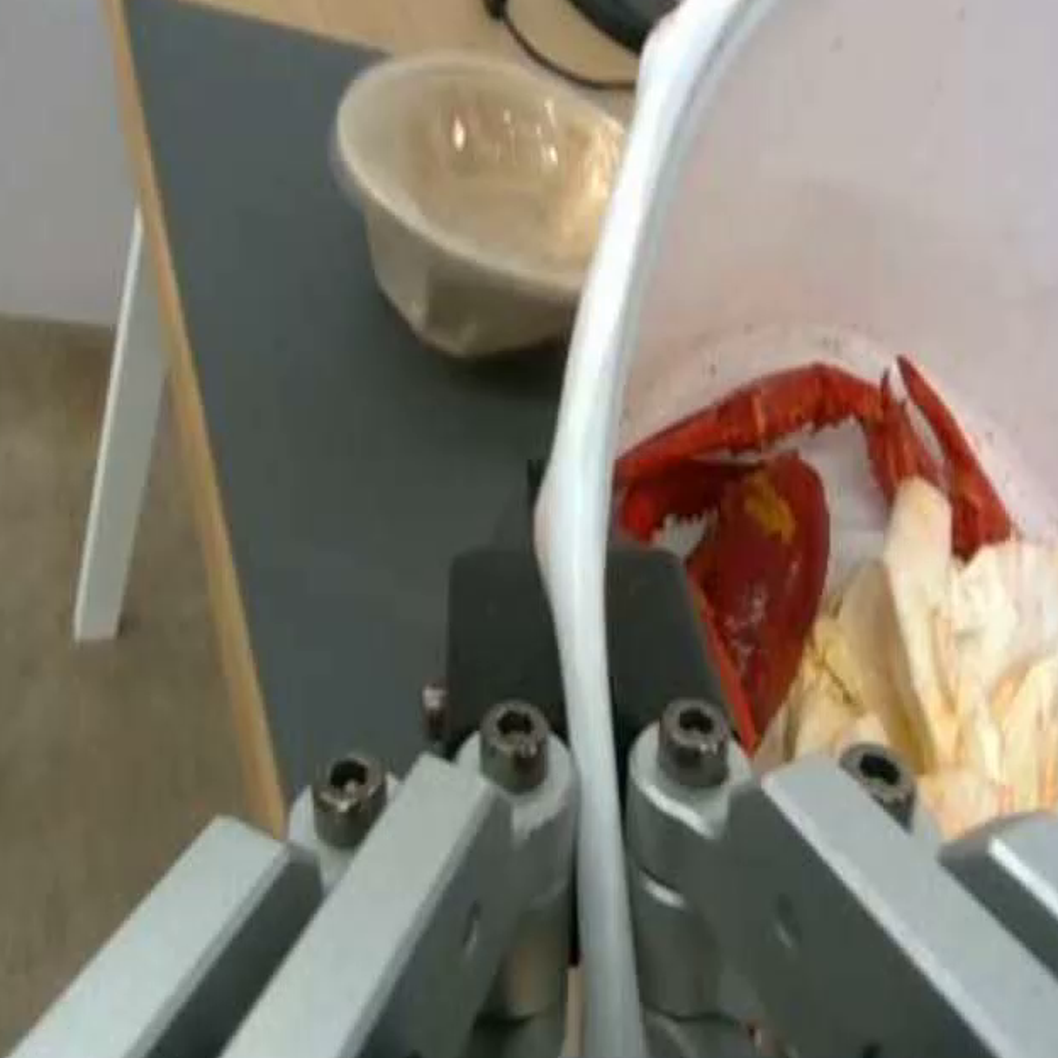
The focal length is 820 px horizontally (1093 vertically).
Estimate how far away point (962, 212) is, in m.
0.198
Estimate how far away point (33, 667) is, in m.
1.052
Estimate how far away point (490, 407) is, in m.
0.439
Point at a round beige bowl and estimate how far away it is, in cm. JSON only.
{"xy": [478, 168], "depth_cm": 47.1}
